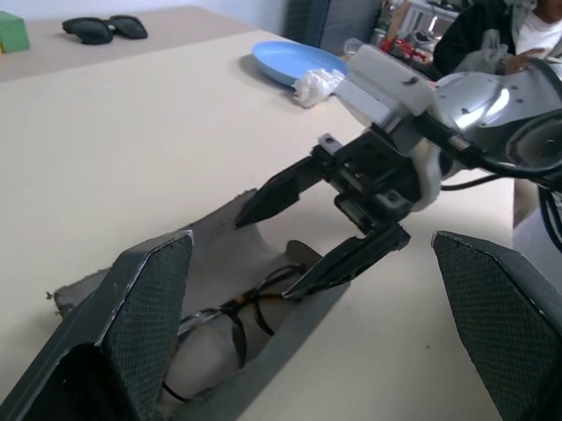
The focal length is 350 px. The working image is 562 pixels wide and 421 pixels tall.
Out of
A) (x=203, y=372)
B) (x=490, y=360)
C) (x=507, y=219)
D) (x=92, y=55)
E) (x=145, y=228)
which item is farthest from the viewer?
(x=92, y=55)

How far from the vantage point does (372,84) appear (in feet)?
0.571

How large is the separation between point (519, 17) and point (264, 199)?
1280 millimetres

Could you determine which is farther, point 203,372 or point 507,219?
point 507,219

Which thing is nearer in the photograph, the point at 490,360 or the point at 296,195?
the point at 490,360

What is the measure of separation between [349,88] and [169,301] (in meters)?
0.147

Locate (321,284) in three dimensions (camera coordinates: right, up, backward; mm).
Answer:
(24, -43, -204)

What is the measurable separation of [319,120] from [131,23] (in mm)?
377

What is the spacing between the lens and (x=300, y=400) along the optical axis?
0.200m

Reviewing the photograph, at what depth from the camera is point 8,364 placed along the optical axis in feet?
0.609

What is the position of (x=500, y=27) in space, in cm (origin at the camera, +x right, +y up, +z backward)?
(71.9, 60.5, -111.4)

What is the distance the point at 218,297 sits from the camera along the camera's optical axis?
0.244 metres

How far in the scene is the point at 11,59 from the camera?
0.463 metres

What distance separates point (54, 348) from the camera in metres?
0.056

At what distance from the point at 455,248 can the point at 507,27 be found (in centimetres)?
137.0

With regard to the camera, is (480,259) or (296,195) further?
(296,195)

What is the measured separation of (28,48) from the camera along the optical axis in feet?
1.626

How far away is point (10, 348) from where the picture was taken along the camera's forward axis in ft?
0.628

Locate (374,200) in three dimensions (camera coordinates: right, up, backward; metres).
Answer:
(0.056, 0.007, -0.209)

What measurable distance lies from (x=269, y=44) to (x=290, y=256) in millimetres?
541

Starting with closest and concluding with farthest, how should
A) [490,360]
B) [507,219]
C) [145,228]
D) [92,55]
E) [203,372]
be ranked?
[490,360], [203,372], [145,228], [507,219], [92,55]

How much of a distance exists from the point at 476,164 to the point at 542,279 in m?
0.111

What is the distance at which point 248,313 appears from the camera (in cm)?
23.8
